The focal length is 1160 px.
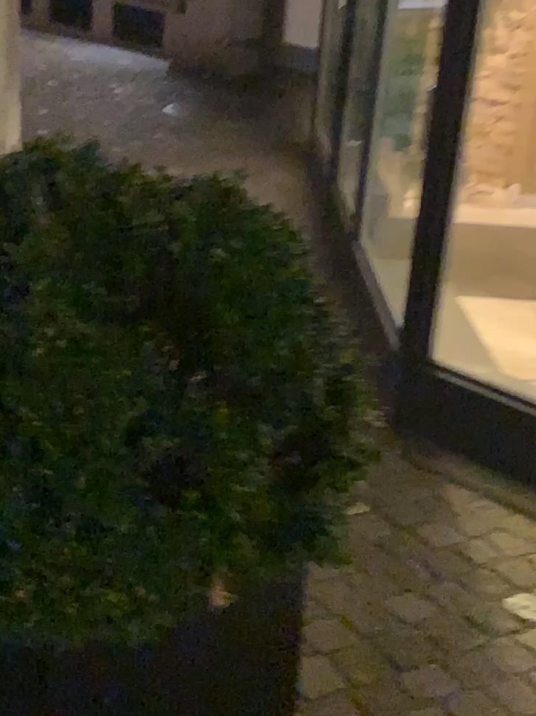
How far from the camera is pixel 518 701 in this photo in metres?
2.14

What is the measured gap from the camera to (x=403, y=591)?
2.47 metres

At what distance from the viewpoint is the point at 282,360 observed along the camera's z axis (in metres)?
1.46

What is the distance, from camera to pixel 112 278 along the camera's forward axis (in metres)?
1.44

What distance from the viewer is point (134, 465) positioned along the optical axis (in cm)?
139

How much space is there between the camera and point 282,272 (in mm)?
1511

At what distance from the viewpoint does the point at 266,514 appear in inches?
55.0

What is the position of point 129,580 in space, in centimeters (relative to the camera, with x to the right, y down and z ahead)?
(-16, 25, 131)

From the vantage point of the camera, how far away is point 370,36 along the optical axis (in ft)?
13.3

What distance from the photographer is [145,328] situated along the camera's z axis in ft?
4.55
